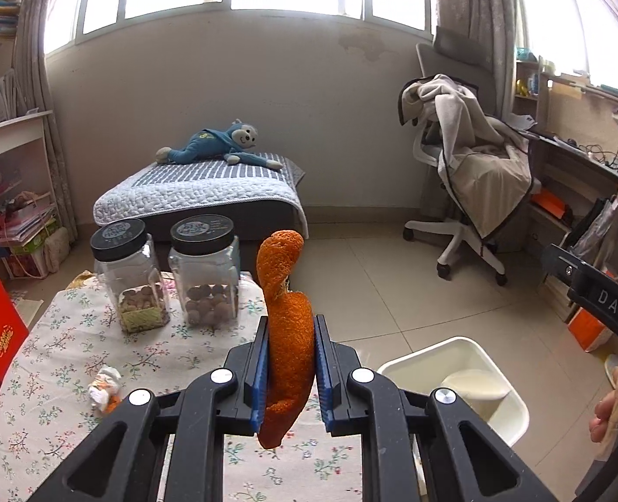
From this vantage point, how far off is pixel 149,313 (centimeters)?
36.3 cm
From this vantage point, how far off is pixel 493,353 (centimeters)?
67.6 cm
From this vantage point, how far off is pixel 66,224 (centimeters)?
92.8 cm
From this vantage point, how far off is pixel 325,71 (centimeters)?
100.5 cm
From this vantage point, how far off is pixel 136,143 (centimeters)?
96.6 cm
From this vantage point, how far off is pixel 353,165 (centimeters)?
126.4 cm
